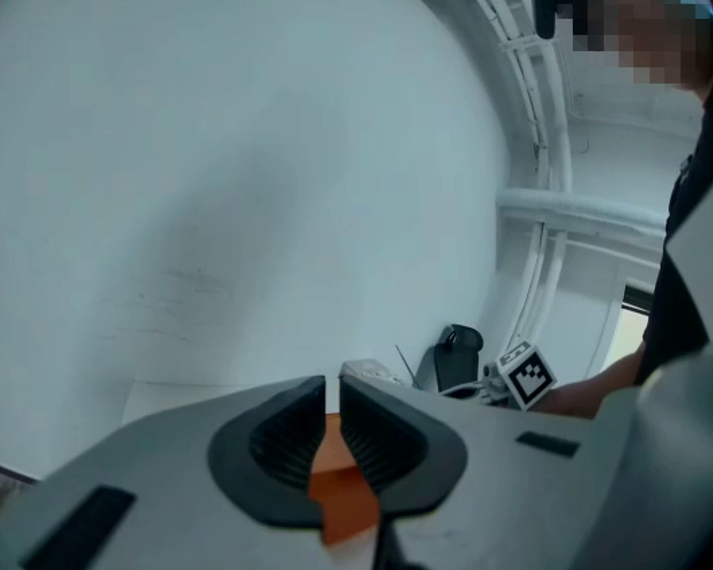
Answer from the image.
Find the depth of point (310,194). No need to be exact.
Roughly 466 millimetres.
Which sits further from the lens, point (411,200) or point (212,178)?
Point (411,200).
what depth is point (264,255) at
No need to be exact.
Roughly 438 millimetres.
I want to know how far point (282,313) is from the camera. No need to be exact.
Roughly 509 millimetres.
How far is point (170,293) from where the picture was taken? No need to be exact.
Roughly 322 millimetres.
